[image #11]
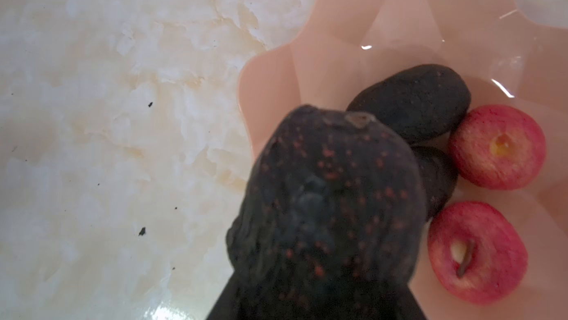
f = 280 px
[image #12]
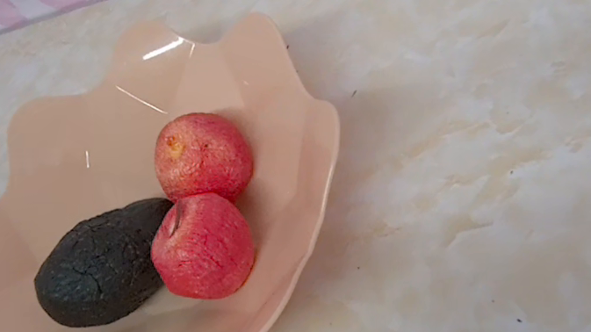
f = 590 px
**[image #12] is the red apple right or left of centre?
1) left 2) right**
1

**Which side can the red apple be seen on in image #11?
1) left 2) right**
2

